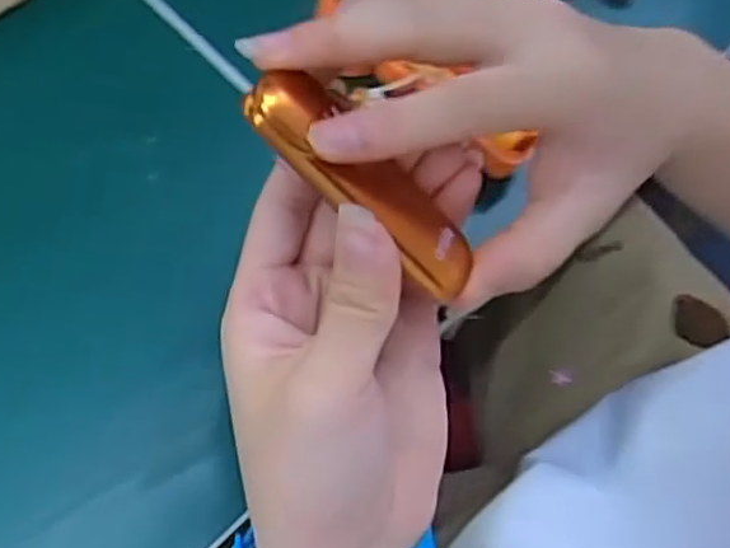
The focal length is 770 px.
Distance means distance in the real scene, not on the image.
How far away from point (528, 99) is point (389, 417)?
0.330 feet

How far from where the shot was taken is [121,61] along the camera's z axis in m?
0.396

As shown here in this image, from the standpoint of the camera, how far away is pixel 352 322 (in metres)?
0.218

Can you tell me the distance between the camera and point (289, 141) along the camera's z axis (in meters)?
0.213

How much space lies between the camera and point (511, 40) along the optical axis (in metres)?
0.230

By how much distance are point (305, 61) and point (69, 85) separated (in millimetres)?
231

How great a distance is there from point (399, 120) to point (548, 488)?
0.191m

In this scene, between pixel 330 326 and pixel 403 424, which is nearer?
pixel 330 326

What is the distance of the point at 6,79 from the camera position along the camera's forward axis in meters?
0.378

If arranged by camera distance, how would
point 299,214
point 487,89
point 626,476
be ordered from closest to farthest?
point 487,89
point 299,214
point 626,476

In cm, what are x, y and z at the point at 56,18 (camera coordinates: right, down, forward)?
(-16.5, -13.7, 38.6)

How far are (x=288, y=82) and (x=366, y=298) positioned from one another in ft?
0.213

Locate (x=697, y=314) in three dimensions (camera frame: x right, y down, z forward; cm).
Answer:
(20.5, 2.3, 54.5)

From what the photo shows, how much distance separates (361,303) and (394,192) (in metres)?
0.044

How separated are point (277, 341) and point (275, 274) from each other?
0.071ft

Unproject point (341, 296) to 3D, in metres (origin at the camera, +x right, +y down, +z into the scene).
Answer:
(-0.007, 0.006, 0.221)

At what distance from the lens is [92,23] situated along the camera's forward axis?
0.391 meters

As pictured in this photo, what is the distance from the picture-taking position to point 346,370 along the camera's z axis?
0.718 feet

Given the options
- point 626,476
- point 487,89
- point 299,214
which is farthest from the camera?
point 626,476

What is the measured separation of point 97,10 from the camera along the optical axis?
392mm

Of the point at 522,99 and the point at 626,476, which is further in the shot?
the point at 626,476

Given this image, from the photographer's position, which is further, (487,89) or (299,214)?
(299,214)

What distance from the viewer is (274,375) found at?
0.230m
